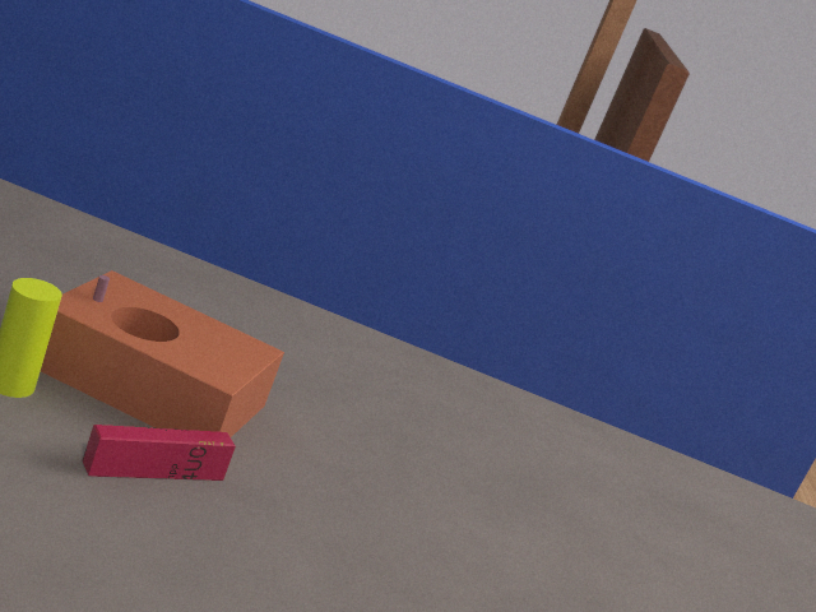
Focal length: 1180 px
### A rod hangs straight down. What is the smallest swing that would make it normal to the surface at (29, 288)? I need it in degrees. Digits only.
0

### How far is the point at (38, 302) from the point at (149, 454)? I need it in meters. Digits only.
0.095

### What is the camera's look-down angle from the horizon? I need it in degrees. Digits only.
20

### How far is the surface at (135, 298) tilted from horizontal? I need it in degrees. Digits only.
0

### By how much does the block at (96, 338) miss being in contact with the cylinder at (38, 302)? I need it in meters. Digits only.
0.013

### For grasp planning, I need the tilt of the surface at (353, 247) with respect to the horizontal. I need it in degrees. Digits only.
90

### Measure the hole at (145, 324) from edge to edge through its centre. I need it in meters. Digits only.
0.039

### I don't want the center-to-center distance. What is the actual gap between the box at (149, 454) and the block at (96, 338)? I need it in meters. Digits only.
0.011

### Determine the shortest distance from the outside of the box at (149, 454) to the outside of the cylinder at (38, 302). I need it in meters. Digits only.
0.060

